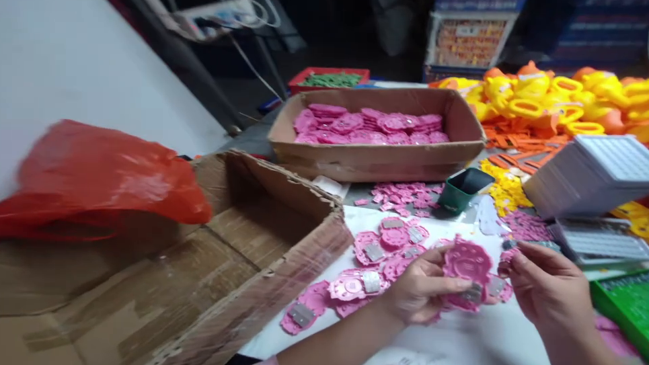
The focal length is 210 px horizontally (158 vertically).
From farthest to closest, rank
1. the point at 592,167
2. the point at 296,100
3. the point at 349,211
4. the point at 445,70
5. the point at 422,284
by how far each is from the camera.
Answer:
1. the point at 445,70
2. the point at 296,100
3. the point at 349,211
4. the point at 592,167
5. the point at 422,284

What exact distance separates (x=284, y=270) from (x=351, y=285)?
12.9cm

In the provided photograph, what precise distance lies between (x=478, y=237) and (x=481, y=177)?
158 millimetres

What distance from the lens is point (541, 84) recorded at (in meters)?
0.48

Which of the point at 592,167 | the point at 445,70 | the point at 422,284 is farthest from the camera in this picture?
the point at 445,70

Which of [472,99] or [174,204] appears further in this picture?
[472,99]

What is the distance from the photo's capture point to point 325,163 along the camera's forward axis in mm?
453

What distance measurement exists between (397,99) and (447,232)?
18.67 inches

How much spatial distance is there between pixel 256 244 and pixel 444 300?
1.177ft

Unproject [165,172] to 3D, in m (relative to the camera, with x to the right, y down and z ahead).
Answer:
(-0.216, -0.015, 0.388)

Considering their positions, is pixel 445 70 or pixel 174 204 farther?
pixel 445 70

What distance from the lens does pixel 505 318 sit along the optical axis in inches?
9.33

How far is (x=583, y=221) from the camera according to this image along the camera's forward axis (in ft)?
0.90

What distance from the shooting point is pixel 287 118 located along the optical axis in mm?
556

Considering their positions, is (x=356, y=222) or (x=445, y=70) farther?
(x=445, y=70)

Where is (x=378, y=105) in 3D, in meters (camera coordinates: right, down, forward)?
(0.152, -0.278, 0.597)

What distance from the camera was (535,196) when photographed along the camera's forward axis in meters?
0.35

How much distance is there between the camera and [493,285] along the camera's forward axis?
0.26 meters

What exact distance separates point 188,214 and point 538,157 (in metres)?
0.77

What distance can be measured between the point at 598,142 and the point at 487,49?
1833 millimetres

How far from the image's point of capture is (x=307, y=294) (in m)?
0.35

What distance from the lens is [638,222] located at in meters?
0.25

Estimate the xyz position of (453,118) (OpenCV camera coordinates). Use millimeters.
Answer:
(337, -226, 515)
